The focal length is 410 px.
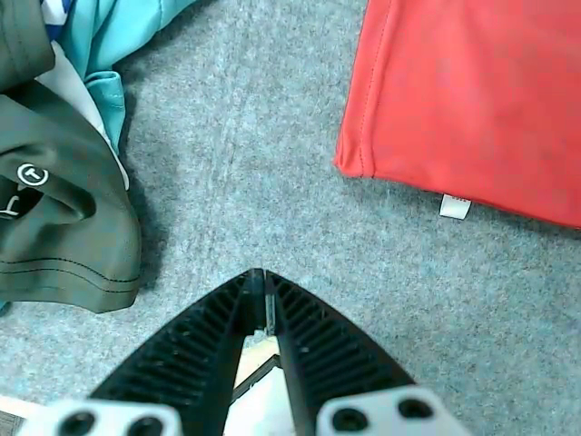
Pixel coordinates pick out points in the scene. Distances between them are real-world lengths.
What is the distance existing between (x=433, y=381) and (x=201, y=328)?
197 millimetres

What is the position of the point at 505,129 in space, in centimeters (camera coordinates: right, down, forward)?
(12.1, -4.6, 22.3)

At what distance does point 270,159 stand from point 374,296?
101 millimetres

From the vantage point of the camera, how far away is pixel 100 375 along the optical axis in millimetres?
267

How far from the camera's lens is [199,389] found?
8.3cm

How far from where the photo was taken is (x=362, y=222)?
0.786 ft

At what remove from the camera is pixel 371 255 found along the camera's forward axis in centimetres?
24.2

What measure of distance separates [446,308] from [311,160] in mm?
117

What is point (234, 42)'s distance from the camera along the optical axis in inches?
9.11

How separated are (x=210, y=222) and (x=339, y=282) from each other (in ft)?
0.28

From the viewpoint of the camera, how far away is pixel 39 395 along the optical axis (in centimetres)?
27.3

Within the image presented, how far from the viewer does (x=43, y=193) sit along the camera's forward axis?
0.22 m

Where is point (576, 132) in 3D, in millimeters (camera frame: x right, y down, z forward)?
(160, -45, 222)

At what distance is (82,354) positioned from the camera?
0.27 meters

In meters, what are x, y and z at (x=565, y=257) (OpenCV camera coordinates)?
(0.162, 0.024, 0.235)

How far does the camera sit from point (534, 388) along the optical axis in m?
0.25

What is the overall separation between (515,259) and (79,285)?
248mm

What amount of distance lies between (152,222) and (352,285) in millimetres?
126
